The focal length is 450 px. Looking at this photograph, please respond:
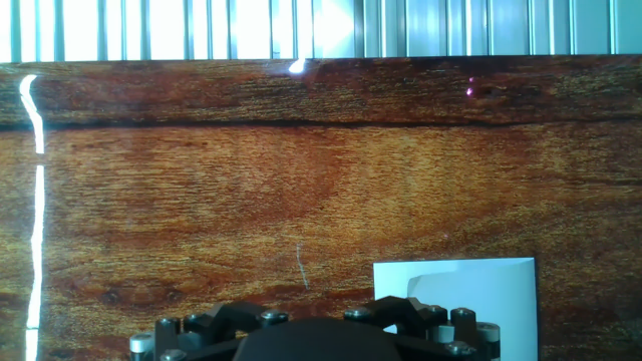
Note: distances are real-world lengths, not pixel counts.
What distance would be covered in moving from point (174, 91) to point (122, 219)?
12.8 centimetres

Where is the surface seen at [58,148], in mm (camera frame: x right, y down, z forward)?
(-245, -26, 421)

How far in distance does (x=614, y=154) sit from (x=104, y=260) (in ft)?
1.60

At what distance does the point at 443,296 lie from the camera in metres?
0.43

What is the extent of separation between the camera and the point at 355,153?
0.43 metres

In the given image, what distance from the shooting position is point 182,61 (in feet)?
1.39

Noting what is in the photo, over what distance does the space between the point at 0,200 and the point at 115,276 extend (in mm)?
127

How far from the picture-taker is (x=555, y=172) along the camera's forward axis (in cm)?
43.1

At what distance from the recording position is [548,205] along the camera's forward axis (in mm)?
431

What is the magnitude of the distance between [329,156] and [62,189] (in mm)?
248

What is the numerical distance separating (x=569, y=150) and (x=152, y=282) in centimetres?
41.0

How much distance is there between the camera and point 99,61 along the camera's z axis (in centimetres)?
42.2

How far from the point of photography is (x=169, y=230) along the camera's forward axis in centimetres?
42.3

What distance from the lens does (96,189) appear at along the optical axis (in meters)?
0.42

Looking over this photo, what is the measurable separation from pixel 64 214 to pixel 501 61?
43.2 centimetres

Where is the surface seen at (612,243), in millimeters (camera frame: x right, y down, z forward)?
(274, 63, 432)

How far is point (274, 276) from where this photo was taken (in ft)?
1.40

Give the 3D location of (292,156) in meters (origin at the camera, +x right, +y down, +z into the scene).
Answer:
(-0.030, -0.019, 0.426)
